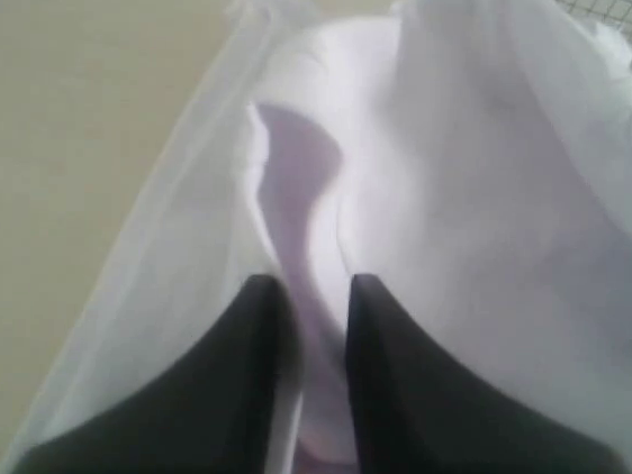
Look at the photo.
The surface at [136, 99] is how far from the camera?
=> 22.9 centimetres.
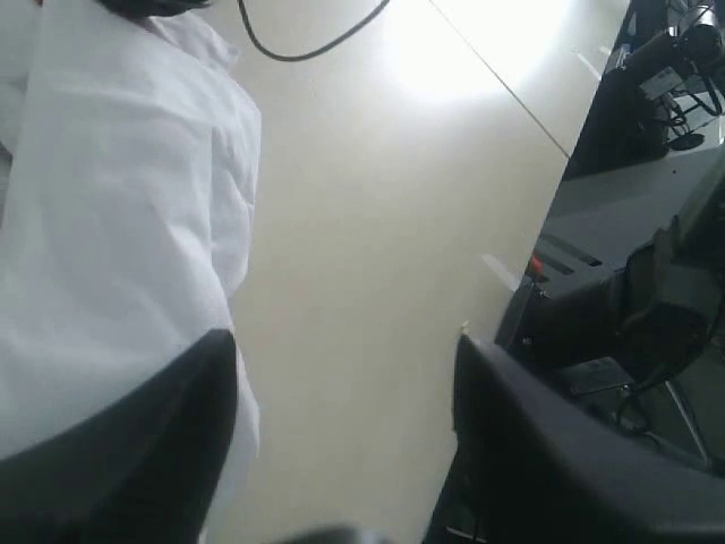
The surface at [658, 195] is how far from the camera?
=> 126.0 centimetres.
